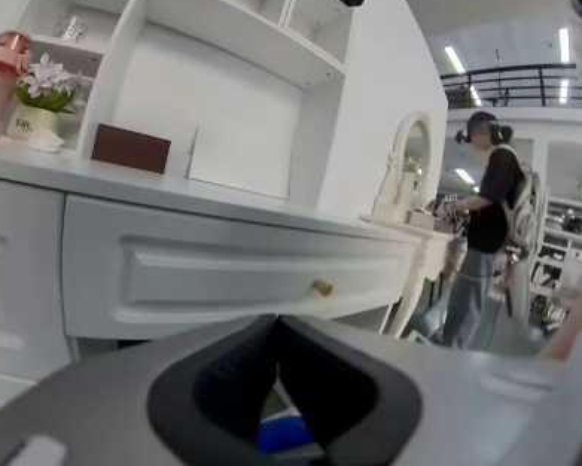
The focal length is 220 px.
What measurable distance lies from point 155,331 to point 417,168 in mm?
1593

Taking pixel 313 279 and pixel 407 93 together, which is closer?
pixel 313 279

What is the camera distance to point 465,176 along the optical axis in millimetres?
4834

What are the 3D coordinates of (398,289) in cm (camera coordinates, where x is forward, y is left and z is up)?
(50.3, -25.0, -13.6)

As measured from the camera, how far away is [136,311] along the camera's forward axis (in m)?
0.20

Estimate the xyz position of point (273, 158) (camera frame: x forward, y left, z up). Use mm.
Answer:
(866, 70, 301)

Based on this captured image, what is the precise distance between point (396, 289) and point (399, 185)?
1128mm

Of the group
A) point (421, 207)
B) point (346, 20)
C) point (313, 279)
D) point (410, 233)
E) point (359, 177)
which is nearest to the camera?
point (313, 279)

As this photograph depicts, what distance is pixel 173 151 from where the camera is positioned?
25.58 inches

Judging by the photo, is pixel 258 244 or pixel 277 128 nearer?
pixel 258 244

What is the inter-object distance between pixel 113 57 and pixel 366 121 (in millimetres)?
1193

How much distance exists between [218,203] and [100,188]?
108mm

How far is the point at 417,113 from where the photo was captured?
1.39 meters

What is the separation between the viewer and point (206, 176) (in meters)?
0.72

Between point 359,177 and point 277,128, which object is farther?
point 359,177

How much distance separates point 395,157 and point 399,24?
1.03 meters

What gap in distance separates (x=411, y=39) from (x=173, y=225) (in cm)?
210.5

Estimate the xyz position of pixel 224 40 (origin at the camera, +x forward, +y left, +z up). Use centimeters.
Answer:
(58.3, 22.4, 66.0)

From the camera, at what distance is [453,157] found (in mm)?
4342

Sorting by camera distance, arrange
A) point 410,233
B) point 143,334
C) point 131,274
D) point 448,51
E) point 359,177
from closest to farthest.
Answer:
point 131,274 < point 143,334 < point 410,233 < point 359,177 < point 448,51

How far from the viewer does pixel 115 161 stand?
46.8 cm

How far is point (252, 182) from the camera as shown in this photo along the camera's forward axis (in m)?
0.83

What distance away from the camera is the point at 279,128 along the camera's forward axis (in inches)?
33.63
